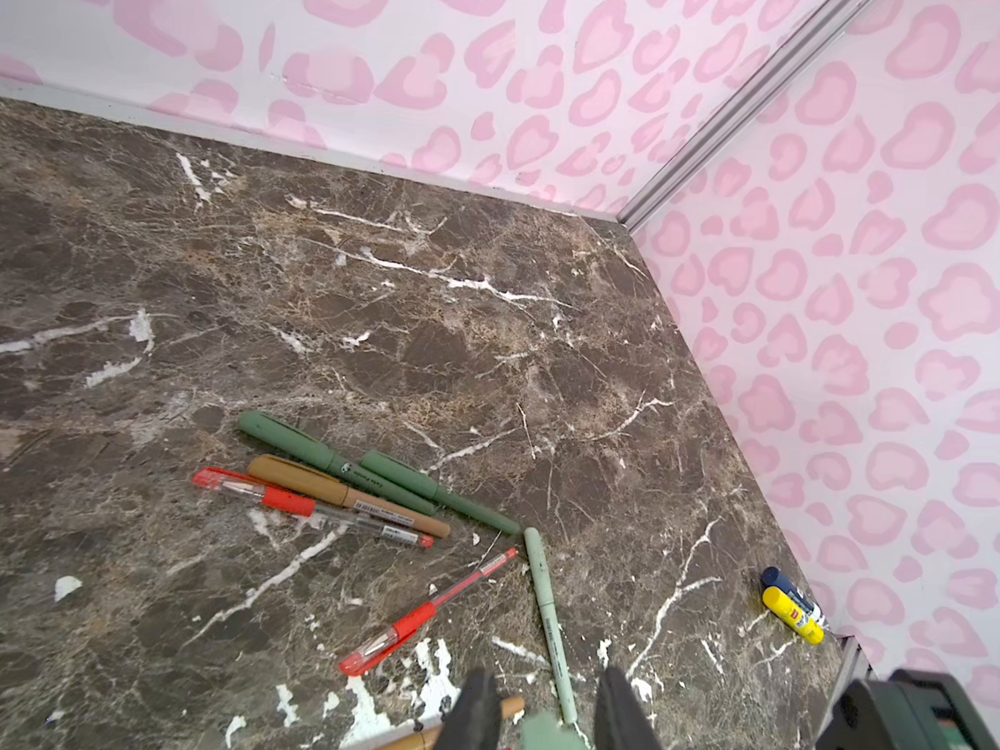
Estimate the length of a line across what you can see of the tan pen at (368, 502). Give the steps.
Actual size ≈ 13.6 cm
Edge pixels: (252, 461), (449, 532)
Size in pixels = √((449 - 252)² + (532 - 461)²) = 209 px
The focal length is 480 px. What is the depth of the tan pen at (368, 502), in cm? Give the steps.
Depth = focal length · actual size / size in pixels = 480 · 13.6 / 209 = 31.2 cm
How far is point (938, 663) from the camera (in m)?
0.680
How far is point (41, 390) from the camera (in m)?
0.250
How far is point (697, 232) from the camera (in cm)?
79.1
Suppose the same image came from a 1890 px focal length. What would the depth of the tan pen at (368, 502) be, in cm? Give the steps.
Depth = focal length · actual size / size in pixels = 1890 · 13.6 / 209 = 123.0 cm
